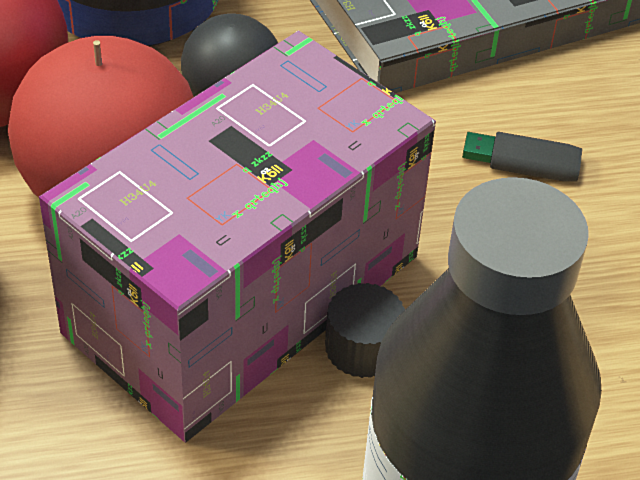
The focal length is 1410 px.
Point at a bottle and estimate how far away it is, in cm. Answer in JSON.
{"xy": [491, 350], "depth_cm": 32.3}
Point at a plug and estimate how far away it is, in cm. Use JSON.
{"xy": [525, 155], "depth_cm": 57.8}
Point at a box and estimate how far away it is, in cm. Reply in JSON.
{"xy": [236, 228], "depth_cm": 45.6}
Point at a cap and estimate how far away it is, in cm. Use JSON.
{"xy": [359, 326], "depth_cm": 50.0}
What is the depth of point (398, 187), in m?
0.501
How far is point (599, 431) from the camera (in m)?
0.498
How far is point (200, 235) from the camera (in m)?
0.453
